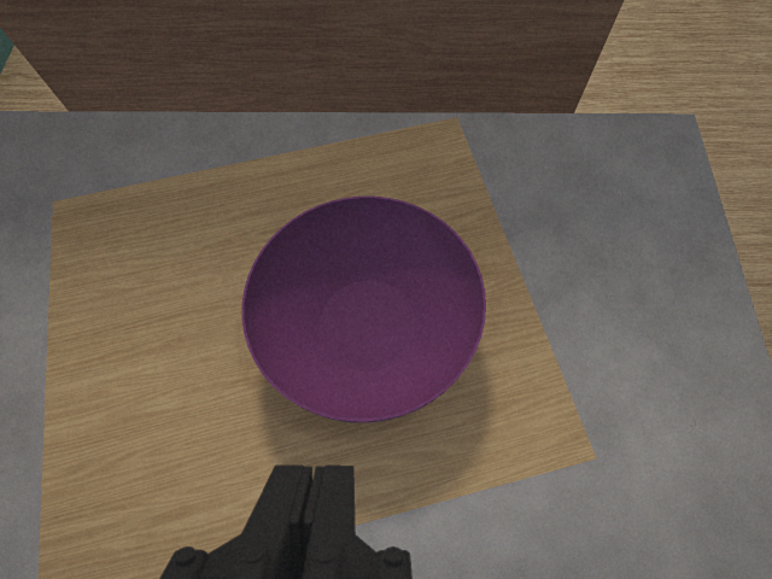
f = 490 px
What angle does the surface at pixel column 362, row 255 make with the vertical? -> approx. 55°
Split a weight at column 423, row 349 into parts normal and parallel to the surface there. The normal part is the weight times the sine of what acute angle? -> approx. 60°
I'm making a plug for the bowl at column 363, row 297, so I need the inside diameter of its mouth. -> approx. 17.0 cm
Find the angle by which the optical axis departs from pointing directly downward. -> approx. 25°
